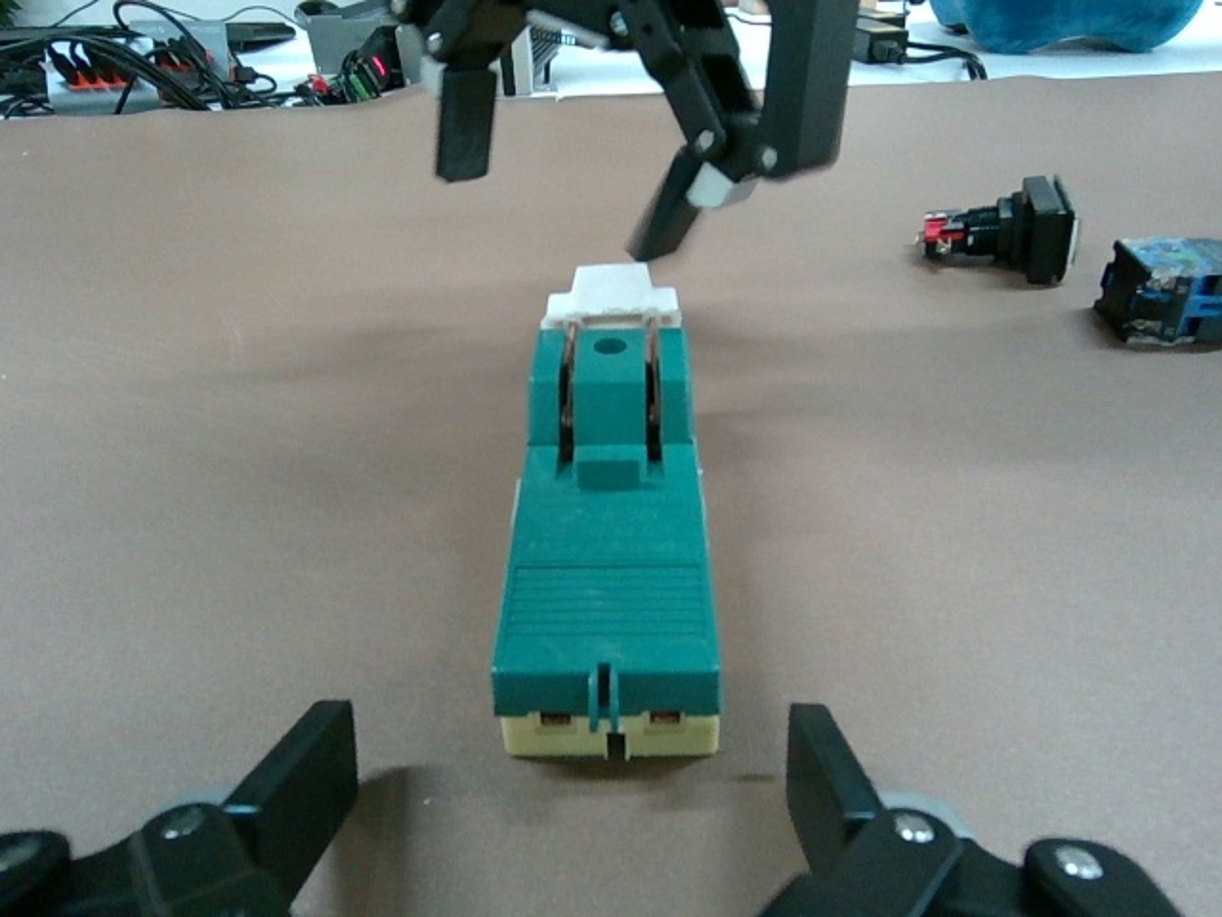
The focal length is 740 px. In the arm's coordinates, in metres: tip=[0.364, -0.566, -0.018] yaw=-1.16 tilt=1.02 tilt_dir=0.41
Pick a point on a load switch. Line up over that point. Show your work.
Load switch: at (611, 533)
Going straight down, the gripper lands at: (570, 746)
Gap right in the image ≈ 0.010 m
Gap up in the image ≈ 0.024 m
Image right, in the arm's axes = (cos(yaw), sin(yaw)) = (cos(-1.16), sin(-1.16)) = (0.399, -0.917)
Image up, in the arm's axes = (-sin(yaw), cos(yaw)) = (0.917, 0.399)
Move = gap right × image right + gap up × image up = 0.010 × (0.399, -0.917) + 0.024 × (0.917, 0.399) = (0.026, 0.000) m
Target = tip + move = (0.364, -0.566) + (0.026, 0.000) = (0.390, -0.566) m
Distance to move = √(0.026² + 0.000²) = 0.026 m
Lined up before the move (within 0.02 m)? 0.026 ≥ 0.02, so no
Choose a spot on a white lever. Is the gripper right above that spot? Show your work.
White lever: at (615, 295)
Going straight down, the gripper lands at: (570, 746)
Gap right in the image ≈ 0.012 m
Gap up in the image ≈ 0.106 m
Image right, in the arm's axes = (cos(yaw), sin(yaw)) = (cos(-1.16), sin(-1.16)) = (0.399, -0.917)
Image up, in the arm's axes = (-sin(yaw), cos(yaw)) = (0.917, 0.399)
Move = gap right × image right + gap up × image up = 0.012 × (0.399, -0.917) + 0.106 × (0.917, 0.399) = (0.102, 0.031) m
Target = tip + move = (0.364, -0.566) + (0.102, 0.031) = (0.466, -0.535) m
Distance to move = √(0.102² + 0.031²) = 0.107 m
Lined up (within 0.02 m)? 0.107 ≥ 0.02, so no
